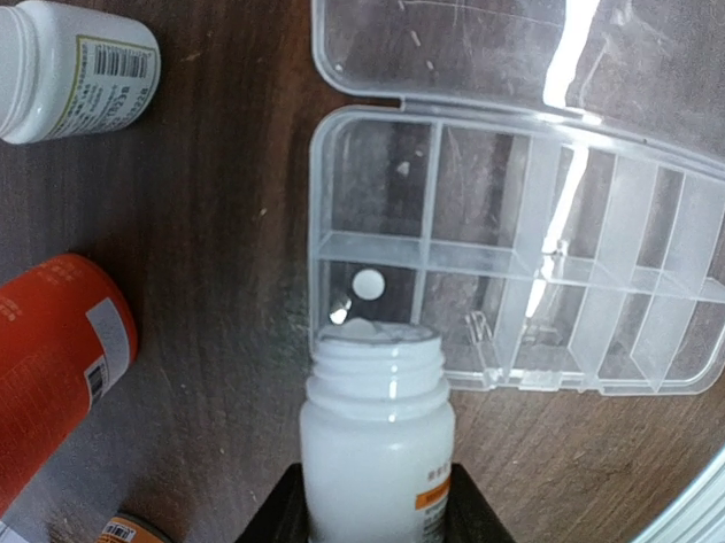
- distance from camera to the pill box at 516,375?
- That's 9.6 cm.
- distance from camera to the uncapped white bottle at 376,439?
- That's 6.2 cm.
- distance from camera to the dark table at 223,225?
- That's 10.6 cm.
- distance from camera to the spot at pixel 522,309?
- That's 9.7 cm.
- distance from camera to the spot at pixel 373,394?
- That's 6.4 cm.
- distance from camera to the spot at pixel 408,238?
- That's 10.0 cm.
